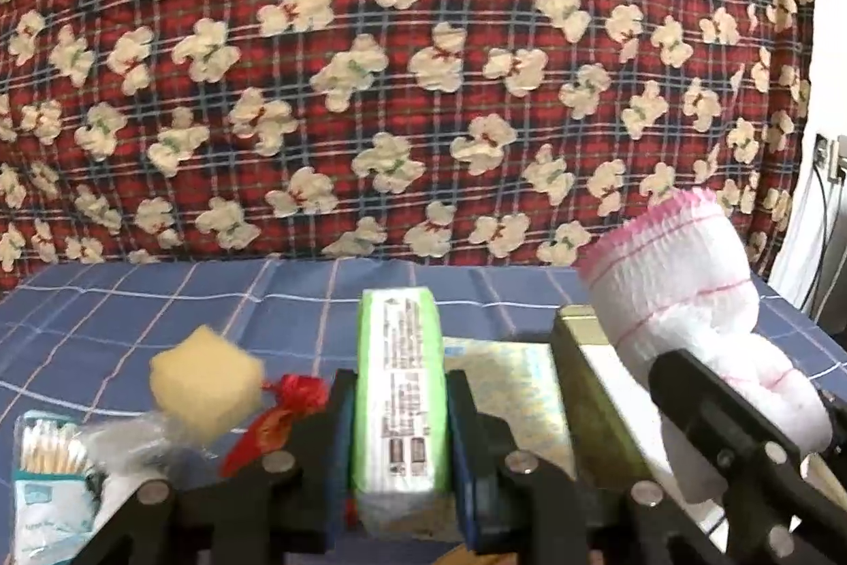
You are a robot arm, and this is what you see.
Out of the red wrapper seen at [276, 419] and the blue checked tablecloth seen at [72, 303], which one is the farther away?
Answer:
blue checked tablecloth
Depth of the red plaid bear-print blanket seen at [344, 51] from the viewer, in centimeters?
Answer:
37.6
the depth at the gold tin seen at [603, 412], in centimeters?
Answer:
22.4
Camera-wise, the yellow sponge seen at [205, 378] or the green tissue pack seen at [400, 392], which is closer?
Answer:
green tissue pack
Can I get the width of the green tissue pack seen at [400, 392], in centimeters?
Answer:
2.3
